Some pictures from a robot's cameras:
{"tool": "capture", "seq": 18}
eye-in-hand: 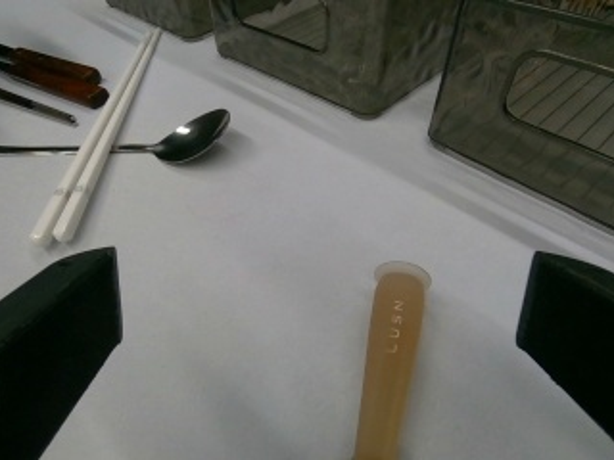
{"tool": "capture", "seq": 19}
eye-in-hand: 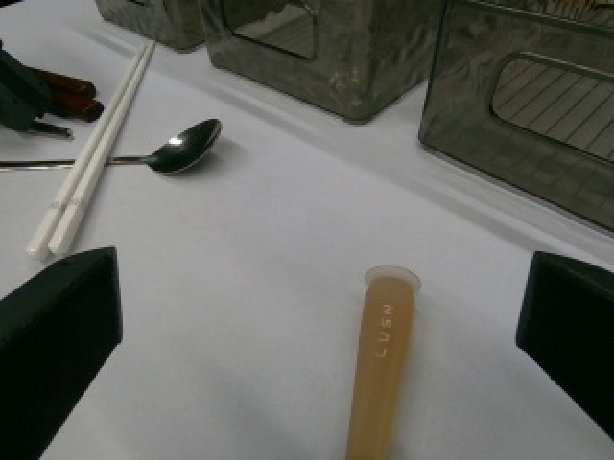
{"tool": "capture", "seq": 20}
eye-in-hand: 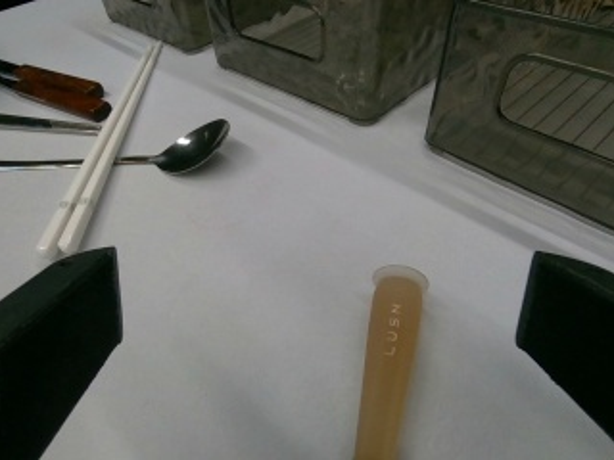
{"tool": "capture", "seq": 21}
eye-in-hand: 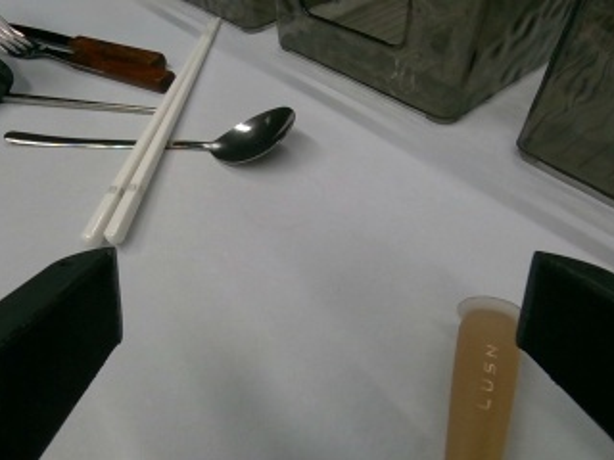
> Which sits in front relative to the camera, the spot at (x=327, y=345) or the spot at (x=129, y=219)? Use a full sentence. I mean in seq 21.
Measured from the camera, the closer of the spot at (x=327, y=345) and the spot at (x=129, y=219) is the spot at (x=327, y=345).
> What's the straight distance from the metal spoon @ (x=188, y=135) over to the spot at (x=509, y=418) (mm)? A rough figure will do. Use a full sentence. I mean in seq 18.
Measured point to point, the metal spoon @ (x=188, y=135) and the spot at (x=509, y=418) are 190 mm apart.
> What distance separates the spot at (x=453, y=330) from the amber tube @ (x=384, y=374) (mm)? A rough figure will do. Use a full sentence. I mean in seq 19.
The estimated distance from the amber tube @ (x=384, y=374) to the spot at (x=453, y=330) is 38 mm.
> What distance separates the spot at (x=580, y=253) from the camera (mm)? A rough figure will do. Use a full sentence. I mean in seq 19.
The picture puts the spot at (x=580, y=253) at a depth of 179 mm.
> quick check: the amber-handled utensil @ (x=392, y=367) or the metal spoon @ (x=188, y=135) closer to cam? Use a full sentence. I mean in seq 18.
Of the two, the amber-handled utensil @ (x=392, y=367) and the metal spoon @ (x=188, y=135), the one nearest the camera is the amber-handled utensil.
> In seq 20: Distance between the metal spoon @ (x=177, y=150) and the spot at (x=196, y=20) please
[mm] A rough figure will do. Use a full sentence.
The distance separating the metal spoon @ (x=177, y=150) and the spot at (x=196, y=20) is roughly 159 mm.
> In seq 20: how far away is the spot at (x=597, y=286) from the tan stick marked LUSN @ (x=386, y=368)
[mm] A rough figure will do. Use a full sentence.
A straight line from the tan stick marked LUSN @ (x=386, y=368) to the spot at (x=597, y=286) would be 75 mm long.
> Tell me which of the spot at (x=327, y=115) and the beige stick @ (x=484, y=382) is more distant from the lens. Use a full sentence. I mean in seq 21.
Between the spot at (x=327, y=115) and the beige stick @ (x=484, y=382), the object deeper in the scene is the spot at (x=327, y=115).
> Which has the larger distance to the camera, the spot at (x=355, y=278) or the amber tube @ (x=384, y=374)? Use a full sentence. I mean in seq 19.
Seen from the camera, of the spot at (x=355, y=278) and the amber tube @ (x=384, y=374) the further one is the spot at (x=355, y=278).
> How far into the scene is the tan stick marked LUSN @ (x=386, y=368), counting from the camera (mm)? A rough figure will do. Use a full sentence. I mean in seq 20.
From where the picture was taken, the tan stick marked LUSN @ (x=386, y=368) is about 137 mm away.
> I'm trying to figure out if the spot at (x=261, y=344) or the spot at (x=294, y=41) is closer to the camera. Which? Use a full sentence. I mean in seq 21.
Between the spot at (x=294, y=41) and the spot at (x=261, y=344), the nearer to the camera turns out to be the spot at (x=261, y=344).
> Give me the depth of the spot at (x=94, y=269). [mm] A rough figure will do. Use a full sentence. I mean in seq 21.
The spot at (x=94, y=269) appears at a camera distance of 73 mm.
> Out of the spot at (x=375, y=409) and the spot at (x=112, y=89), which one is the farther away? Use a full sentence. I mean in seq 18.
Depth comparison of the spot at (x=375, y=409) and the spot at (x=112, y=89): the farther is the spot at (x=112, y=89).
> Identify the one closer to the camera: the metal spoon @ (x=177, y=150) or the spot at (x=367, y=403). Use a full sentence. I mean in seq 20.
Measured from the camera, the closer of the metal spoon @ (x=177, y=150) and the spot at (x=367, y=403) is the spot at (x=367, y=403).
